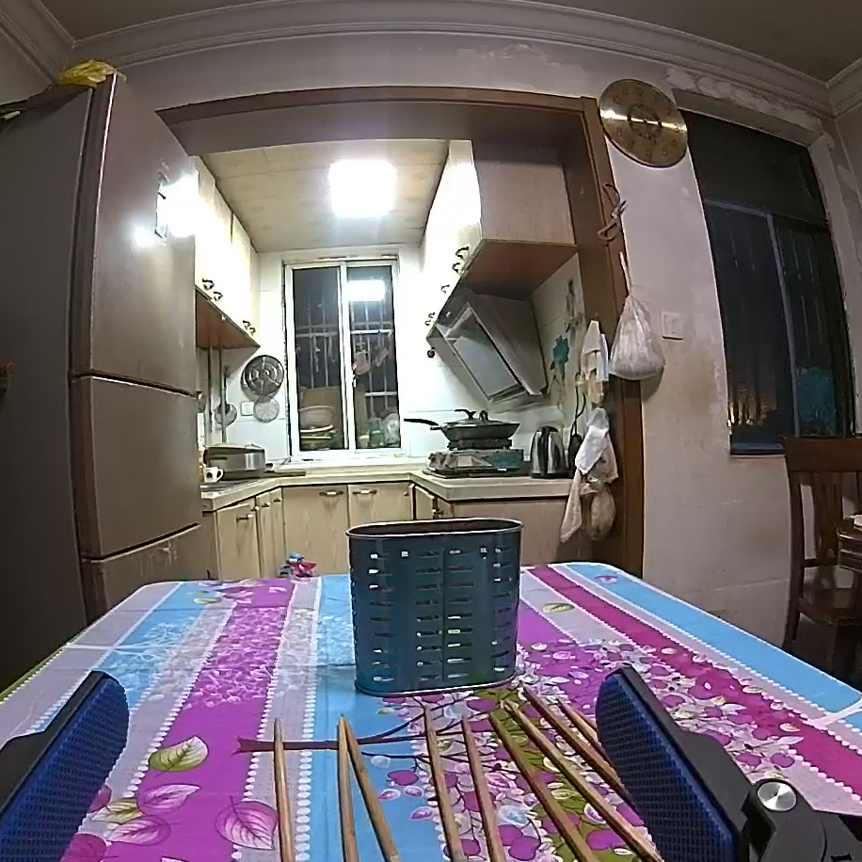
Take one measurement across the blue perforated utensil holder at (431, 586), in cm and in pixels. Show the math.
Actual span ~ 14.3 cm
Edge pixels: (352, 610), (518, 601)
Apparent span = sqrt((518 - 352)**2 + (610 - 601)**2) = 166 px
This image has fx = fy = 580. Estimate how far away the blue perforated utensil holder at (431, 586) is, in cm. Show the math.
Depth = focal length * actual span / apparent span = 580 * 14.3 / 166 = 50.0 cm
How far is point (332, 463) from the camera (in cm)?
386.4
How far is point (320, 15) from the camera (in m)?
1.476
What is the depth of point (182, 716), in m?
0.443
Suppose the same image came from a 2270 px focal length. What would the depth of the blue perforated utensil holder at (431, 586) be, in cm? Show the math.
Depth = focal length * actual span / apparent span = 2270 * 14.3 / 166 = 195.5 cm
